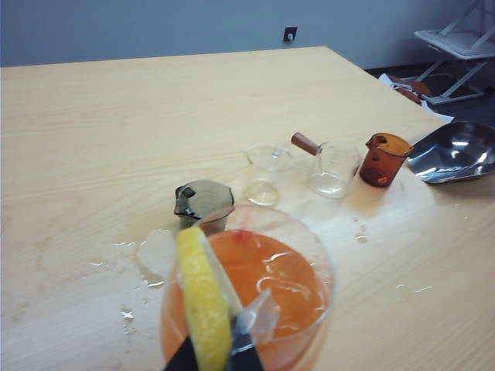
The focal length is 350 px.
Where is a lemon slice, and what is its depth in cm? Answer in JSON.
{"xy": [209, 311], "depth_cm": 8.1}
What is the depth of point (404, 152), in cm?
49.8
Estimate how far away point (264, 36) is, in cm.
213.4
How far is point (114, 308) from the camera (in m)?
0.322
